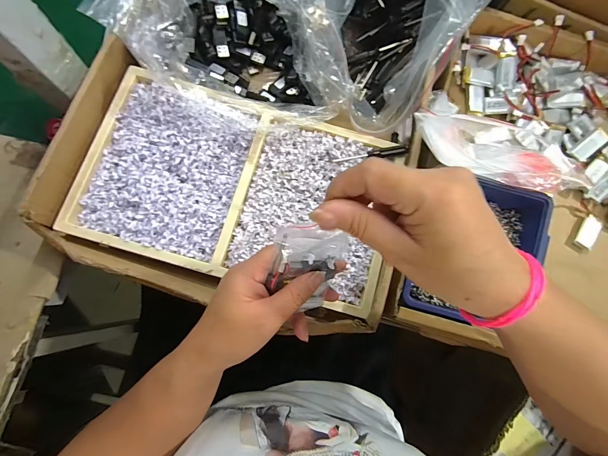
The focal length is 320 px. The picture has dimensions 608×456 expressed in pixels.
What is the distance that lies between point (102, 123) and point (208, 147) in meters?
0.11

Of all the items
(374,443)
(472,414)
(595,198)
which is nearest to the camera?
(374,443)

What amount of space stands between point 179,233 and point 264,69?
233 mm

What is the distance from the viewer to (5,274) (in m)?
0.34

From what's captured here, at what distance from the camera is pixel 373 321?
0.30 metres

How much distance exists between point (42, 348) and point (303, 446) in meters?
0.43

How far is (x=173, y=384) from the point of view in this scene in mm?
234

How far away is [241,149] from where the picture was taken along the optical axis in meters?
0.36

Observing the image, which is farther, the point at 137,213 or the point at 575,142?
the point at 575,142

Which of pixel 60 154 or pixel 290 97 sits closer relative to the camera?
pixel 60 154

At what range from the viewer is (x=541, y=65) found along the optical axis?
37.0 cm

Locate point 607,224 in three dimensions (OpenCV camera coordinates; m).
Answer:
(0.361, -0.004, 0.380)

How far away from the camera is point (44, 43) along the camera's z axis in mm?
279

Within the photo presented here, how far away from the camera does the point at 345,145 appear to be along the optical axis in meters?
0.36

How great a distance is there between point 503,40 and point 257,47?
0.972ft

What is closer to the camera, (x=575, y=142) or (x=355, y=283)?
(x=355, y=283)

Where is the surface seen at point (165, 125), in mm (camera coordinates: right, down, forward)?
(-148, -109, 342)

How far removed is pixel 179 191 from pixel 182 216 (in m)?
0.03

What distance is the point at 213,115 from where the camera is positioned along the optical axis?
353mm

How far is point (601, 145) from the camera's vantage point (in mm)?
356

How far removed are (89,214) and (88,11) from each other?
20.3 cm

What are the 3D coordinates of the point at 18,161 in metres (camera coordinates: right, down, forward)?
(-0.321, -0.074, 0.359)

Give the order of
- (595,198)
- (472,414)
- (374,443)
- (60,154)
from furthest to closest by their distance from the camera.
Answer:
(472,414), (595,198), (60,154), (374,443)
